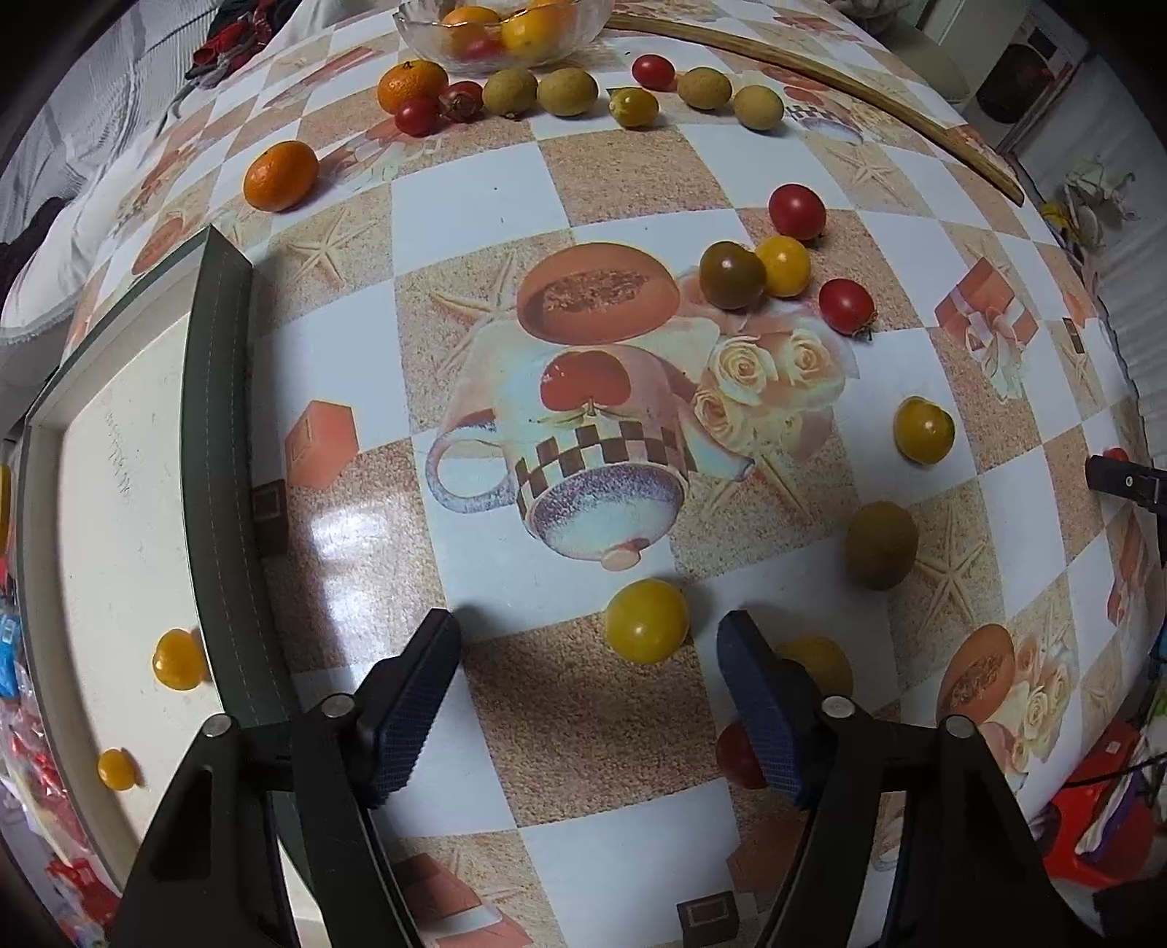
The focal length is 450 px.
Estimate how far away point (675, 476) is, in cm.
12.8
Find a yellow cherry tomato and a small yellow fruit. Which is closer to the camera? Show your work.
Yellow cherry tomato: pixel (646, 617), depth ~ 10.5 cm
Small yellow fruit: pixel (629, 113), depth ~ 14.2 cm
Compare the depths: 10.5 < 14.2
Closer to the camera: yellow cherry tomato
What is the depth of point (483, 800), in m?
0.112
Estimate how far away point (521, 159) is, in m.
0.149
